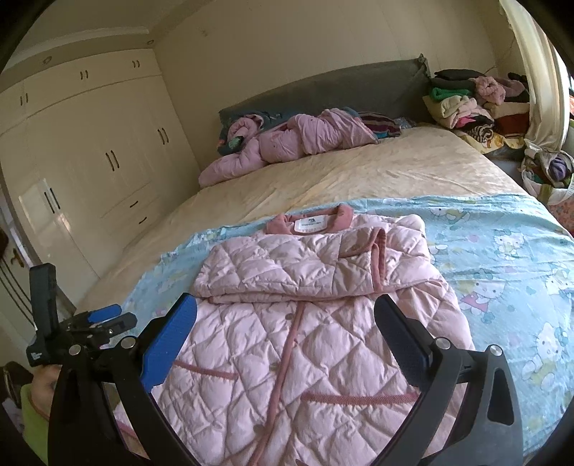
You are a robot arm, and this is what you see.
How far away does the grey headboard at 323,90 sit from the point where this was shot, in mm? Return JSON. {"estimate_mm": 1649}
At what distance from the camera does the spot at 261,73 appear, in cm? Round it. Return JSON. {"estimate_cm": 182}
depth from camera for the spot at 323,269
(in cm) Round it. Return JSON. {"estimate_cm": 36}
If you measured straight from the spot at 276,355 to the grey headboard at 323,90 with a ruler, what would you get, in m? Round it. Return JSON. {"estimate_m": 2.04}
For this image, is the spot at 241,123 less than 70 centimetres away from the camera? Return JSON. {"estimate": false}
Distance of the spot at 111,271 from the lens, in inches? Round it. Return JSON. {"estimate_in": 37}
